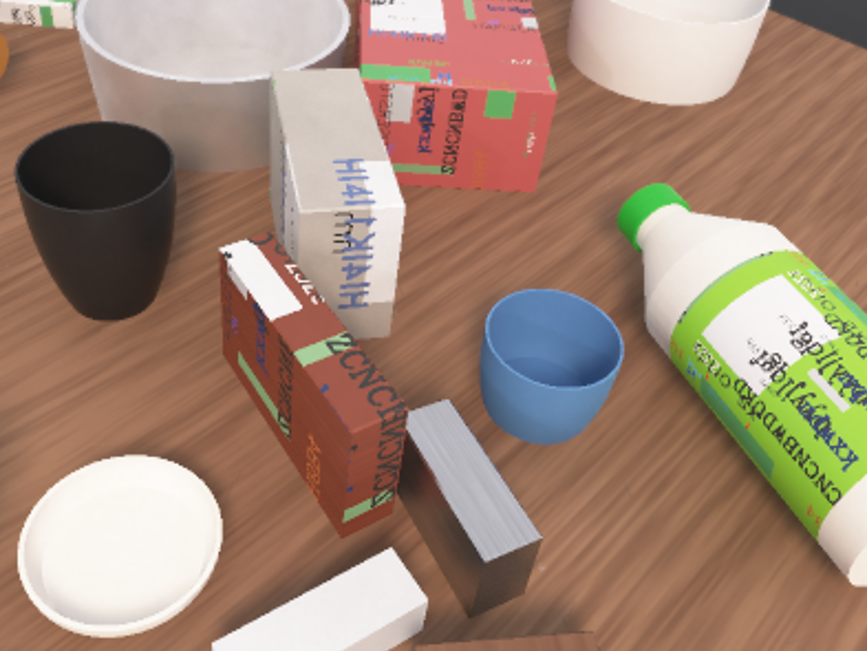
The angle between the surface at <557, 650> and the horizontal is 0°.
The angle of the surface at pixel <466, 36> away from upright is 90°.
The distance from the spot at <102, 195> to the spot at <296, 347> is 144 mm.
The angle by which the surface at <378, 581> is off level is 0°.
